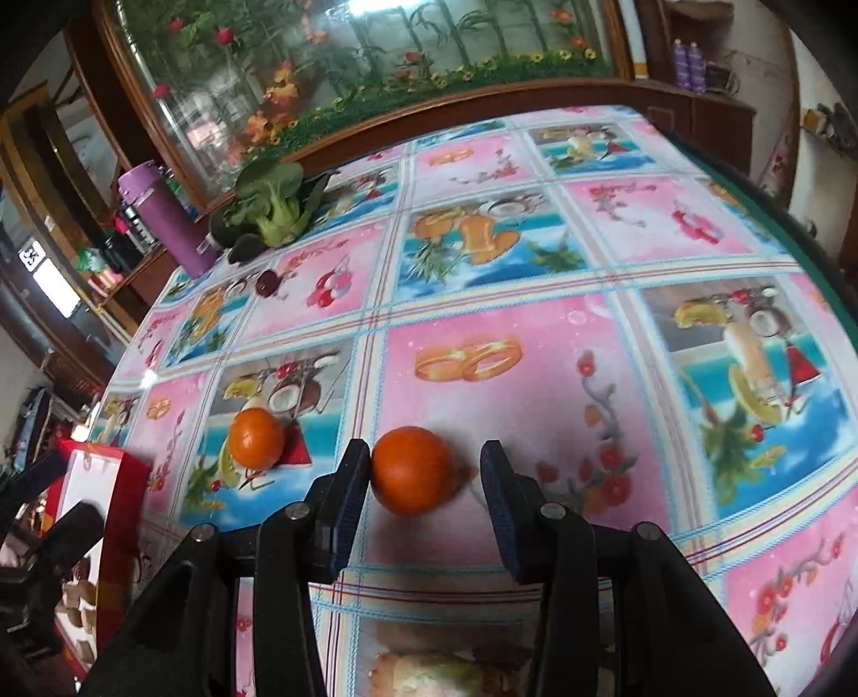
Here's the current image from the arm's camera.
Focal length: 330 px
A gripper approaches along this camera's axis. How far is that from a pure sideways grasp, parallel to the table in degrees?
47
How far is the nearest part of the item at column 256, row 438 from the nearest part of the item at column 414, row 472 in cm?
6.6
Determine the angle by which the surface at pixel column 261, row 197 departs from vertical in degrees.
29
